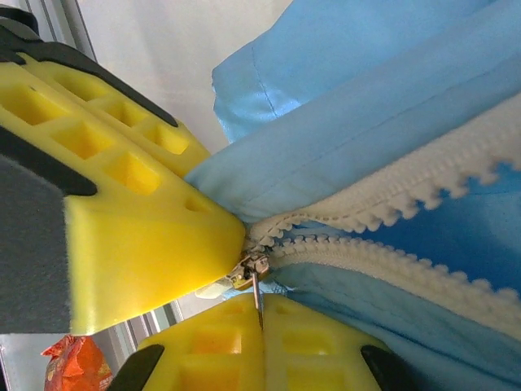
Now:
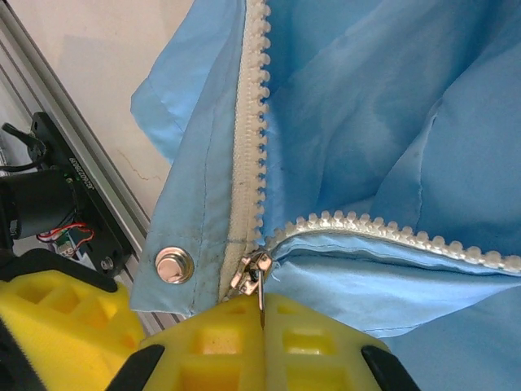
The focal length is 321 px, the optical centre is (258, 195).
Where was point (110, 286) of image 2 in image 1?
moved
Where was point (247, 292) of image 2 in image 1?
moved
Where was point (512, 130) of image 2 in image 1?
out of view
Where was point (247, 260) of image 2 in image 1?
moved
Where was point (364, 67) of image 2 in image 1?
out of view
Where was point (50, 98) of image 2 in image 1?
[66, 33]
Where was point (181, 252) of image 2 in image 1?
out of view
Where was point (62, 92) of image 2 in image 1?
[82, 31]
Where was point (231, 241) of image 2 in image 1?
moved
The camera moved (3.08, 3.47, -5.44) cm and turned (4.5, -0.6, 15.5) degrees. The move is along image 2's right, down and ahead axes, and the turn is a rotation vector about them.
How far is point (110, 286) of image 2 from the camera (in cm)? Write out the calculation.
Match in image 1: it moved, so can't triangulate
Depth by eye: about 13.0 cm
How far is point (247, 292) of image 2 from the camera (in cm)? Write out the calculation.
Match in image 1: it moved, so can't triangulate
Depth by eye: about 8.8 cm
